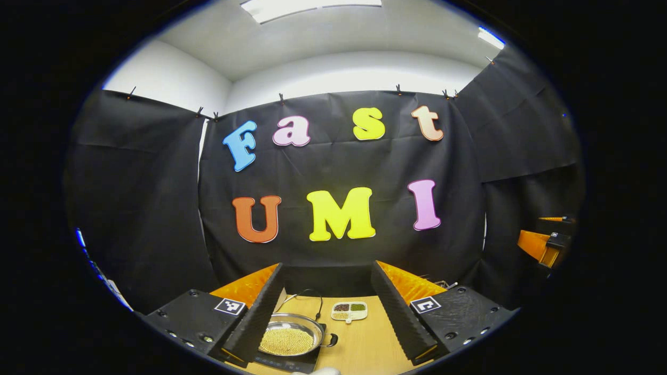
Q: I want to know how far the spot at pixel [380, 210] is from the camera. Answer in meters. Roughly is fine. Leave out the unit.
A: 0.82
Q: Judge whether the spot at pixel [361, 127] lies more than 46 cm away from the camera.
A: yes
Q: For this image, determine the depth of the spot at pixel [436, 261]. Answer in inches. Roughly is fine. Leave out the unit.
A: 28
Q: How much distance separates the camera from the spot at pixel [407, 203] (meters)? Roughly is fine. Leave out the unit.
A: 0.80
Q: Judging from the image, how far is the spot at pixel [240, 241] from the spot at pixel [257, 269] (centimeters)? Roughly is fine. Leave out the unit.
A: 21
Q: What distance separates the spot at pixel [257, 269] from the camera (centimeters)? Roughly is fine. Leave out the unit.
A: 79
